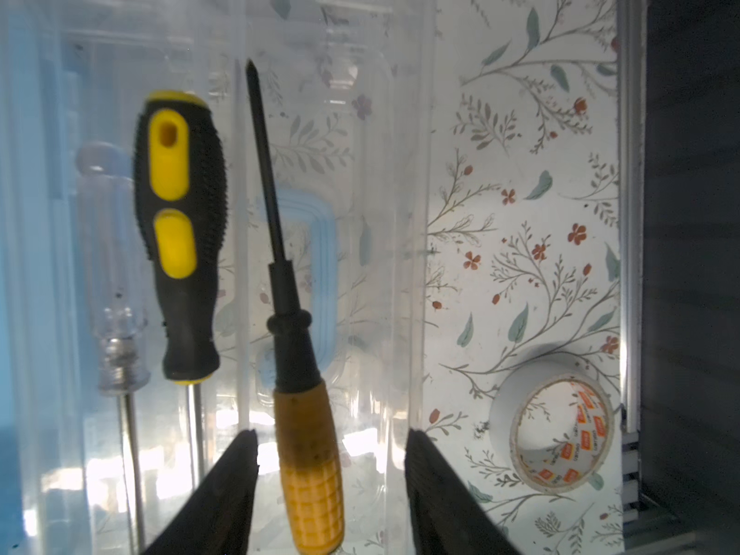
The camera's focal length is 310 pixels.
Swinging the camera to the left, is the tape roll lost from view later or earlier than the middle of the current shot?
earlier
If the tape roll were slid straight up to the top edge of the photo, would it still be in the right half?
yes
